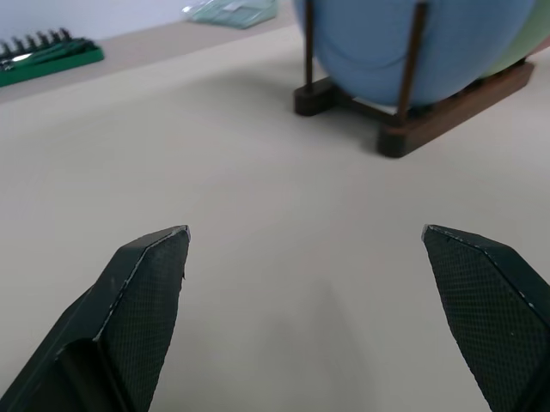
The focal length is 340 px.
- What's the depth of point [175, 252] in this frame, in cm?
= 9.2
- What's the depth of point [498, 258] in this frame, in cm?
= 7.1
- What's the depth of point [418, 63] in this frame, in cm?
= 21.8
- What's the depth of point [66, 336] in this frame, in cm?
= 5.6
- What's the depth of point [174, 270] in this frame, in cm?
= 9.1
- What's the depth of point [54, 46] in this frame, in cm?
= 49.7
